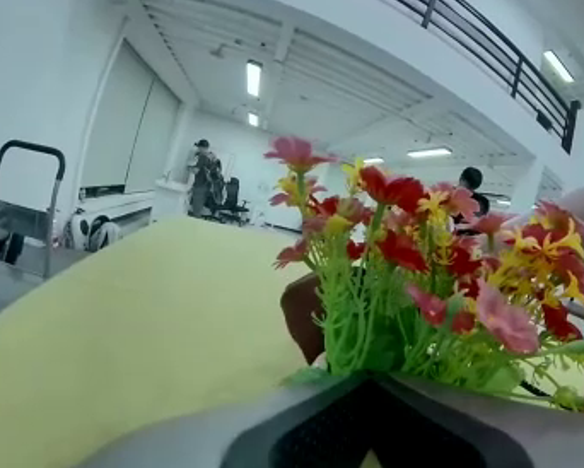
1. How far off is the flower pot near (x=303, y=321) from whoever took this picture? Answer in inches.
Roughly 7.7 inches from the viewpoint.
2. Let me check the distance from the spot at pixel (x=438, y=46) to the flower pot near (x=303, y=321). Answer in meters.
About 2.950 meters, straight-line.
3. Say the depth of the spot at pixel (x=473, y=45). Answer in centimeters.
About 217.3 centimeters.
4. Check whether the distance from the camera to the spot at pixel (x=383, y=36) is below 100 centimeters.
No
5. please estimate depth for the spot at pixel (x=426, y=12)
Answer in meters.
The spot at pixel (x=426, y=12) sits about 2.011 meters away.
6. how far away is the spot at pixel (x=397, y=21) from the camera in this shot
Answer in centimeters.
Maybe 188.0 centimeters.
